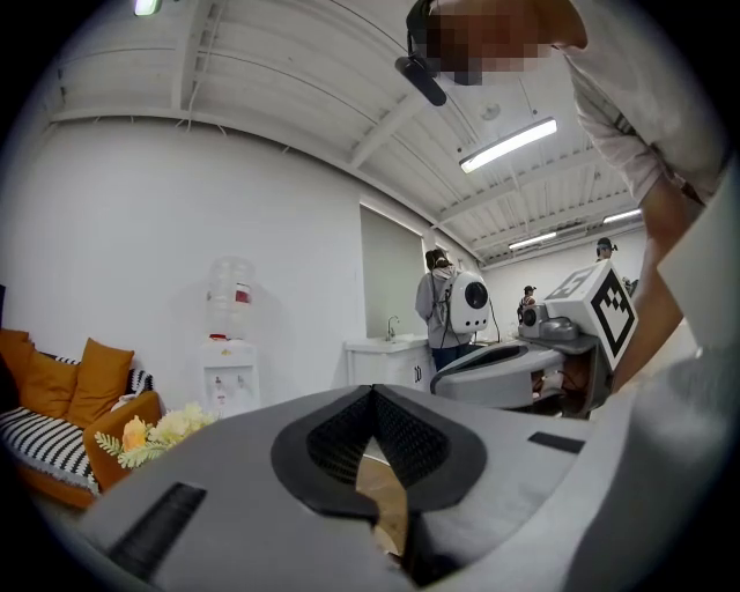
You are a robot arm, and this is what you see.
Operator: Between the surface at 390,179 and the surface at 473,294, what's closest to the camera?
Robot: the surface at 473,294
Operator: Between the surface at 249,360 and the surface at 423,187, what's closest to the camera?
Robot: the surface at 249,360
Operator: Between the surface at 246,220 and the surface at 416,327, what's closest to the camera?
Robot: the surface at 246,220
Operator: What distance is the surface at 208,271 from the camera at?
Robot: roughly 875 mm
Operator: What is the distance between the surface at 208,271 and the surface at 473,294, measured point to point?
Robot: roughly 1771 mm
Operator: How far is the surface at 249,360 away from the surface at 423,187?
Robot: roughly 2927 mm
